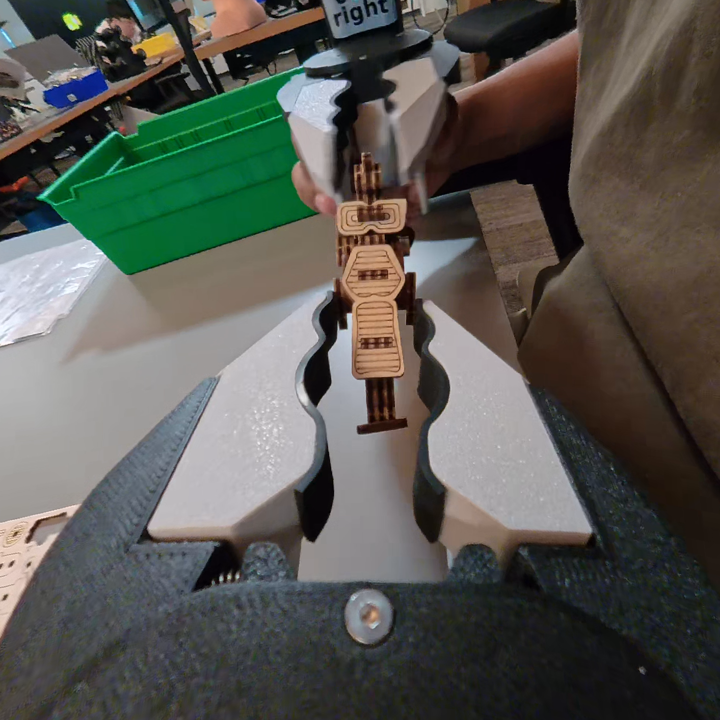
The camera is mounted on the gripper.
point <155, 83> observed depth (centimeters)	309.9
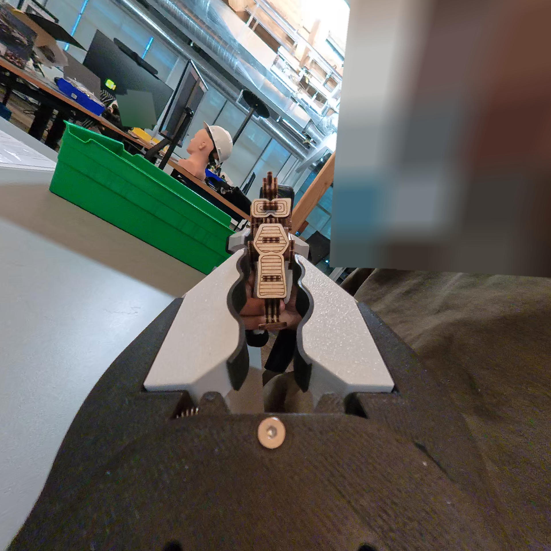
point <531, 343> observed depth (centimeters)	14.4
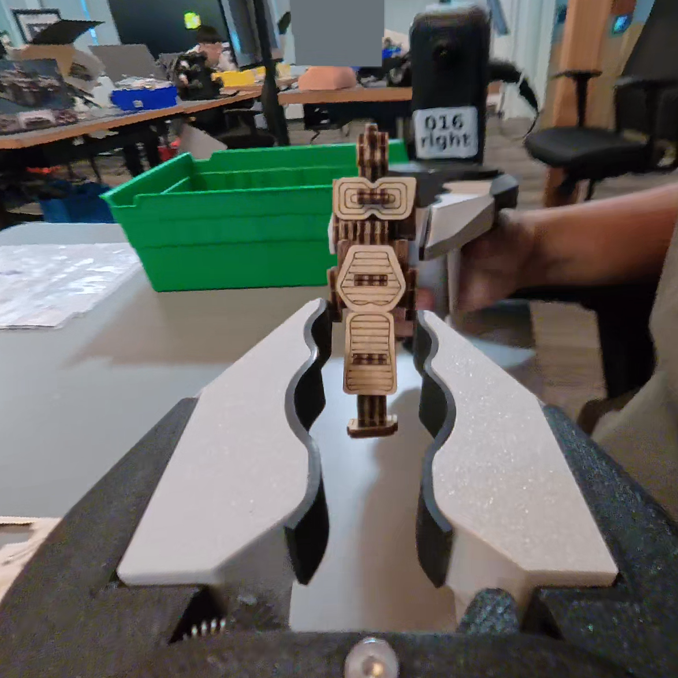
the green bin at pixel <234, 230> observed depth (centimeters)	45.6
